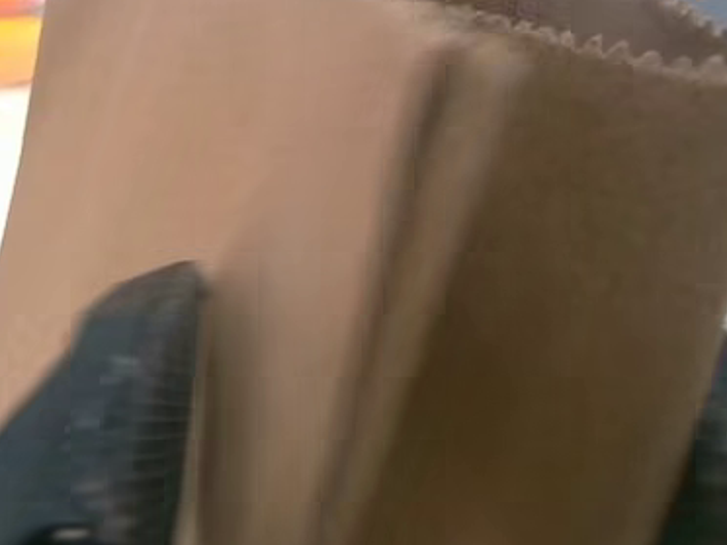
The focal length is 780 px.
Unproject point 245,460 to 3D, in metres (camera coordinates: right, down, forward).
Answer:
(-0.012, 0.019, 0.078)

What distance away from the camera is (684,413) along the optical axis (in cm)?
6.7

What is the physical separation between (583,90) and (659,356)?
23mm

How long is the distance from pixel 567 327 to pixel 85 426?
40 mm

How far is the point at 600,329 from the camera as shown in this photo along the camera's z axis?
6.4 centimetres

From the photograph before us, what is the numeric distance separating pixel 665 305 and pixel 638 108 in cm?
1.6

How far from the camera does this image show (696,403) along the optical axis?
0.218 ft

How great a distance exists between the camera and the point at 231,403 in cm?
8.3

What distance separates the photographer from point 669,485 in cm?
6.9

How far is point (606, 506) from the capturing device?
0.069 meters

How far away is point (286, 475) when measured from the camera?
0.233 ft

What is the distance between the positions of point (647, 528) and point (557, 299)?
0.023 m

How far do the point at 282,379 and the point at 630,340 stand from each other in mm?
31

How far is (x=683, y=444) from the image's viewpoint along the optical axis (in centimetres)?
6.7

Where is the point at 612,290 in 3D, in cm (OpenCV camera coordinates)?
(2.0, 0.1, 6.3)

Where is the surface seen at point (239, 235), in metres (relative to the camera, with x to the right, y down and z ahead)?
(-0.014, -0.004, 0.089)

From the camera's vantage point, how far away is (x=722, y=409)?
66 millimetres
